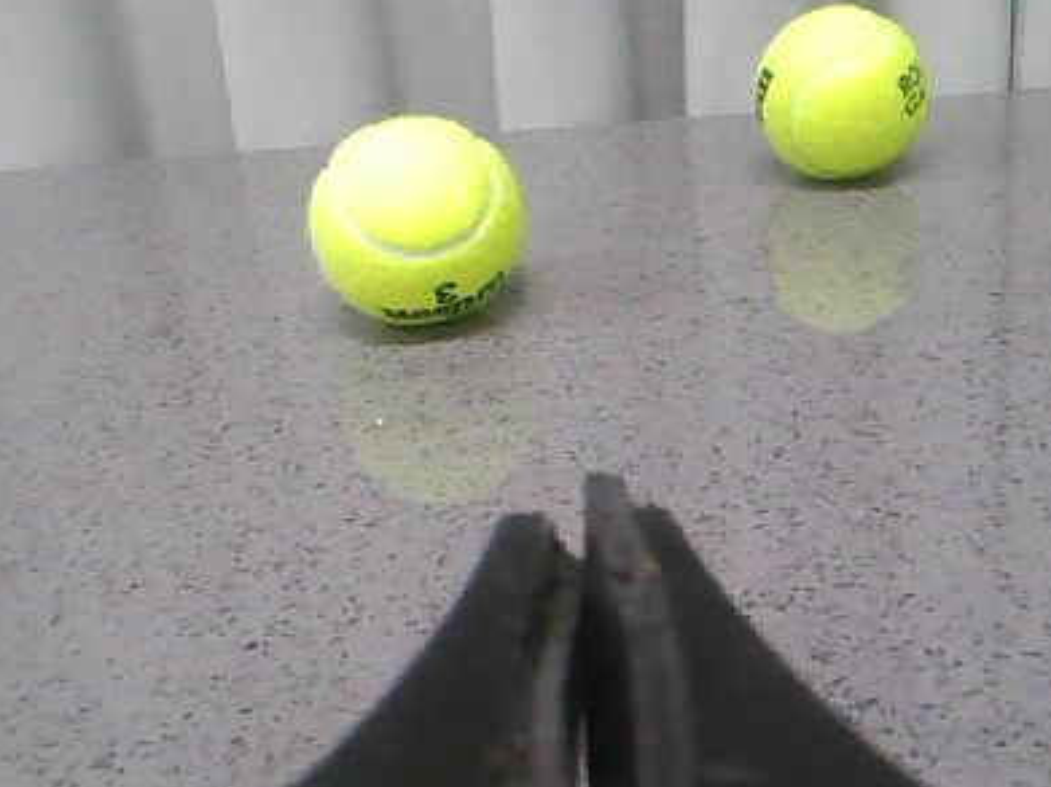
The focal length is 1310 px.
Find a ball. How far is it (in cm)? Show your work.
Position in the image: (417, 221)
Edges: (307, 221), (525, 221)
Apparent span = 525 - 307 = 218 px
True span ~ 6.8 cm
Depth = focal length * true span / apparent span = 1310 * 6.8 / 218 = 40.9 cm
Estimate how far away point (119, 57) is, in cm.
67.2
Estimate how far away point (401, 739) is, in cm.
7.9
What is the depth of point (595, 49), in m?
0.648
